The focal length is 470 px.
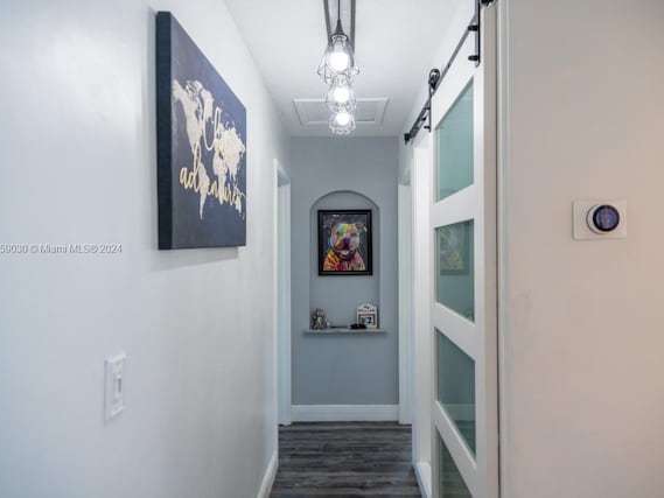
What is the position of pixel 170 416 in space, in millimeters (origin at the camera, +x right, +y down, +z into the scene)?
(-434, 453, 1294)

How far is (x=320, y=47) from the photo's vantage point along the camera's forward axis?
2206 mm

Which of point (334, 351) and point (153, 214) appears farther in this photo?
point (334, 351)

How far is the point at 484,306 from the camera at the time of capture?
137 centimetres

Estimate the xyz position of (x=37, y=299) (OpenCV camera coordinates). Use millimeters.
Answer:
(-457, 78, 753)

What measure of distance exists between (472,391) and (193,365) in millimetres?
908

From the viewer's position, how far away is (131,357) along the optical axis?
1060 millimetres

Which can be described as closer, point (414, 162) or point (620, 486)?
point (620, 486)

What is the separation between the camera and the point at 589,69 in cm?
127

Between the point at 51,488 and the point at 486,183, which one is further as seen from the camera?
the point at 486,183

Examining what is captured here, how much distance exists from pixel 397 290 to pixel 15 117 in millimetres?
3399

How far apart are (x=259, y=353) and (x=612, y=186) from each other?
6.28ft

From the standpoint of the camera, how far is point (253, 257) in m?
2.44

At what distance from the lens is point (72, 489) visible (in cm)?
84

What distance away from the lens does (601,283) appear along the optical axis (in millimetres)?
1264

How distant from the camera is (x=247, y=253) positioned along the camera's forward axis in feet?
7.53

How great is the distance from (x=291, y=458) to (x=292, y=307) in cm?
118

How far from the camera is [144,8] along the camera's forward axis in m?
1.14

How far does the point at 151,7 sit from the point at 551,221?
45.9 inches

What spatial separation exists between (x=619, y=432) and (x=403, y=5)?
1.63m

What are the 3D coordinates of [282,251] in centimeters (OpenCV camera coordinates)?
(-39, 2, 383)

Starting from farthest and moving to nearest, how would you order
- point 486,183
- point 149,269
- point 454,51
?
point 454,51, point 486,183, point 149,269

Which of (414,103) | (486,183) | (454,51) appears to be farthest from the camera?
(414,103)
